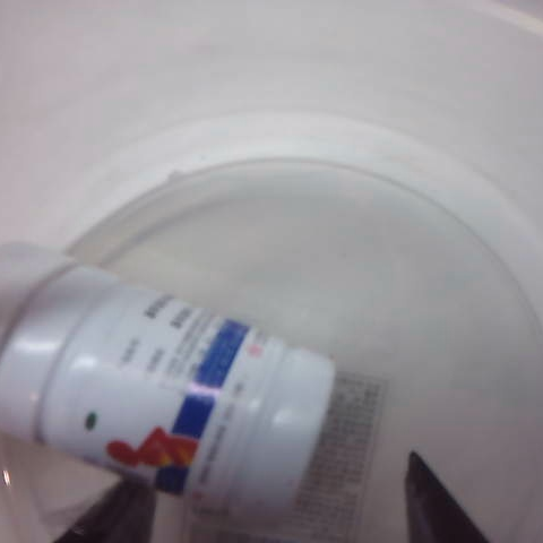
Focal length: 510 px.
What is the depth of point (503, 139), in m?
0.118
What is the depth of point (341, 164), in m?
0.116
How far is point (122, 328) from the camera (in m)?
0.082
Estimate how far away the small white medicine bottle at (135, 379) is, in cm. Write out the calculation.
True span ≈ 2.9 cm
Opposite edges: (102, 468), (167, 295)
Span in the image = √((167 - 102)² + (468 - 295)²) = 185 px
Depth = focal length × true span / span in the image = 510 × 2.9 / 185 = 8.0 cm
